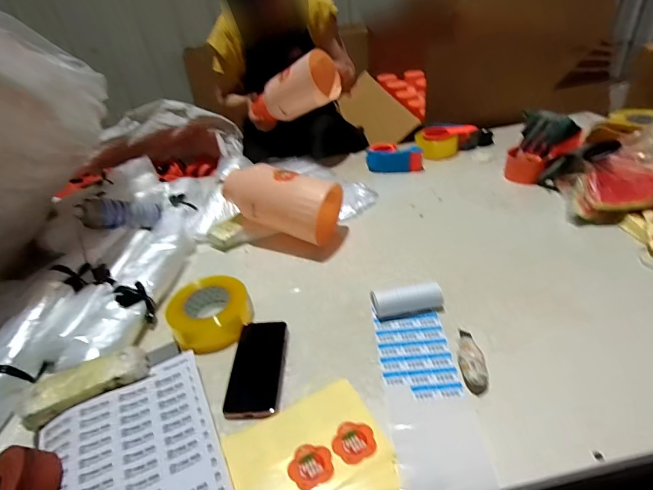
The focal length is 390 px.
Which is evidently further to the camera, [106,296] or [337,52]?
[337,52]

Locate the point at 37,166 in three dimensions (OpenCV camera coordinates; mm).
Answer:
(-525, -143, 716)

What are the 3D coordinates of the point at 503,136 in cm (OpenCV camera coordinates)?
(53.8, -32.8, 119.3)

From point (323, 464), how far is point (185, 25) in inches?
104.84

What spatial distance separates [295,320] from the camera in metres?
0.676

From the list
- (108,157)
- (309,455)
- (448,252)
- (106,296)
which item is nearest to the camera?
(309,455)

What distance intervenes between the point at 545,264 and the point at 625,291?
124mm

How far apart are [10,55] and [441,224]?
82.4 centimetres

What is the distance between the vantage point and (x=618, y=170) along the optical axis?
0.839m

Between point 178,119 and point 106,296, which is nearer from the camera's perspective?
point 106,296

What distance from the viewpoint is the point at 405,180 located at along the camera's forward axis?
3.411 feet

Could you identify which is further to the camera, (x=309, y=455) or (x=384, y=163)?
(x=384, y=163)

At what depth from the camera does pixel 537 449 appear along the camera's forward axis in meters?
0.479

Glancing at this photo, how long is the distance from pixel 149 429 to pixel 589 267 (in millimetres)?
749

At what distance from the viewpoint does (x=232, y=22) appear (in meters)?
1.238

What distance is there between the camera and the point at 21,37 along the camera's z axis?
0.889 meters

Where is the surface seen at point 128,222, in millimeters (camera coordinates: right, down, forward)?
(-443, -51, 880)

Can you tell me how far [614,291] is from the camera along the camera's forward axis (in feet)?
2.137

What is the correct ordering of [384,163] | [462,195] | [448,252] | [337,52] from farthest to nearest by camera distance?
[337,52] > [384,163] > [462,195] > [448,252]

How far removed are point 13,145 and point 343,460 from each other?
28.52 inches

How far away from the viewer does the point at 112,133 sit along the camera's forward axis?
6.222 feet

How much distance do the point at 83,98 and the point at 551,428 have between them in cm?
94.1

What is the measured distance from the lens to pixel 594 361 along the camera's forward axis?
555mm
